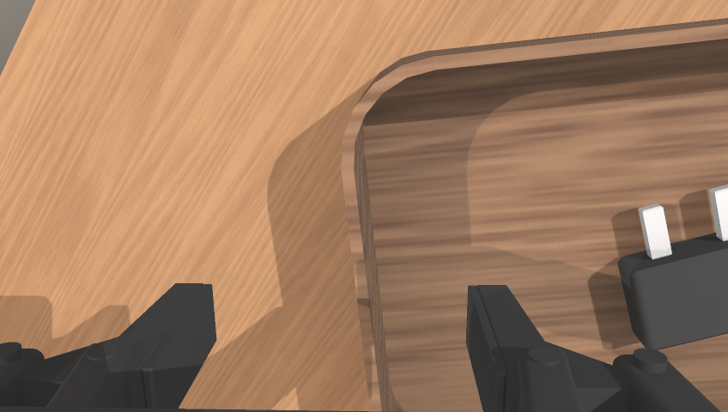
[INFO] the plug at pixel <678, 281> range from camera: 7.6 inches.
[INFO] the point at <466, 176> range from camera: 8.0 inches.
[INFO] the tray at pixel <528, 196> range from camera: 8.1 inches.
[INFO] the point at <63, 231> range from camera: 8.7 inches.
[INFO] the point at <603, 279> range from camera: 8.3 inches.
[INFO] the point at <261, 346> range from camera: 9.0 inches.
